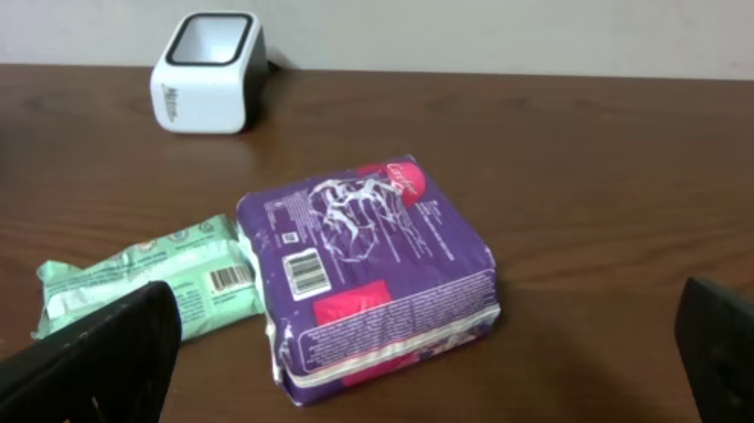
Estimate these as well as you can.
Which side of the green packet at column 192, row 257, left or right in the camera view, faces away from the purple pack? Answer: left
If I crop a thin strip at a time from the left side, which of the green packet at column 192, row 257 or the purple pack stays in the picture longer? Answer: the purple pack
